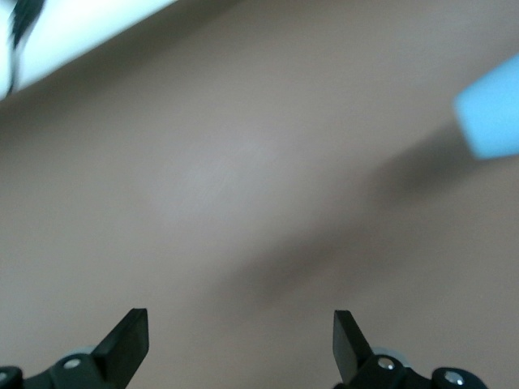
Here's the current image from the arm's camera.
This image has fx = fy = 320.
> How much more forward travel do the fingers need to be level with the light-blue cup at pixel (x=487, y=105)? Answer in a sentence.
The along-axis distance from the fingertips to the light-blue cup at pixel (x=487, y=105) works out to 0.14m.
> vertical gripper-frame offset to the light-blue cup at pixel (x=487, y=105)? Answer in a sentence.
In the gripper's own frame, the light-blue cup at pixel (x=487, y=105)'s up/down displacement from the approach line is 0.14m up.
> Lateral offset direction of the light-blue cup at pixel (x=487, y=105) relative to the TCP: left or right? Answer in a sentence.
The side of the gripper that the light-blue cup at pixel (x=487, y=105) is on is the right.
